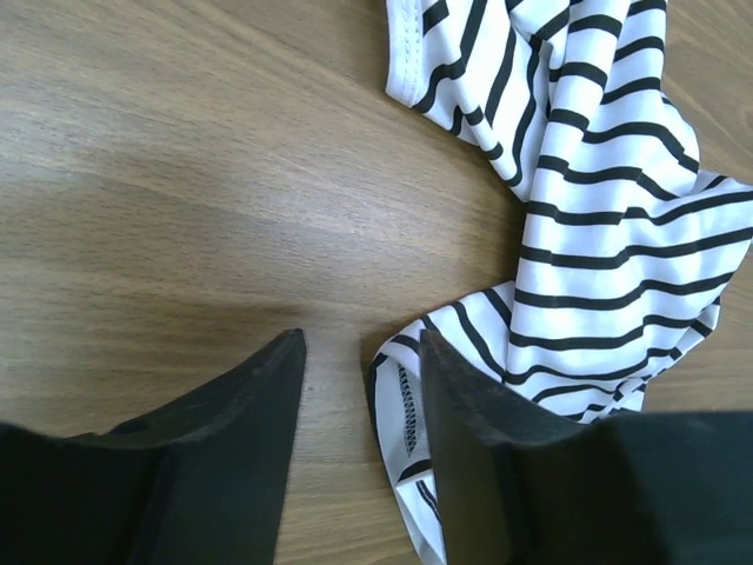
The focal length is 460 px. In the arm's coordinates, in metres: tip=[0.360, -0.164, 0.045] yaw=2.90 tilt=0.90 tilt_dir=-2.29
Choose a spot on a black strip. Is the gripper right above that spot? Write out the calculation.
Black strip: at (539, 300)
Going straight down, the gripper lands at: (322, 322)
Gap right in the picture ≈ 0.087 m
Gap up in the picture ≈ 0.005 m
Picture right, in the arm's axes = (cos(yaw), sin(yaw)) = (cos(2.90), sin(2.90)) = (-0.971, 0.239)
Picture up, in the arm's axes = (-sin(yaw), cos(yaw)) = (-0.239, -0.971)
Move = gap right * picture right + gap up * picture up = 0.087 * (-0.971, 0.239) + 0.005 * (-0.239, -0.971) = (-0.086, 0.016) m
New position = tip + move = (0.360, -0.164) + (-0.086, 0.016) = (0.274, -0.148) m
Length of the move = sqrt((-0.086)^2 + 0.016^2) = 0.087 m
Lined up (within 0.02 m)? 0.087 >= 0.02, so no
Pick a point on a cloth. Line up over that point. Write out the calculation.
Cloth: at (637, 236)
Going straight down, the gripper lands at: (322, 322)
Gap right in the picture ≈ 0.139 m
Gap up in the picture ≈ 0.032 m
Picture right, in the arm's axes = (cos(yaw), sin(yaw)) = (cos(2.90), sin(2.90)) = (-0.971, 0.239)
Picture up, in the arm's axes = (-sin(yaw), cos(yaw)) = (-0.239, -0.971)
Move = gap right * picture right + gap up * picture up = 0.139 * (-0.971, 0.239) + 0.032 * (-0.239, -0.971) = (-0.143, 0.002) m
New position = tip + move = (0.360, -0.164) + (-0.143, 0.002) = (0.217, -0.162) m
Length of the move = sqrt((-0.143)^2 + 0.002^2) = 0.143 m
Lined up already (within 0.02 m)? 0.143 >= 0.02, so no
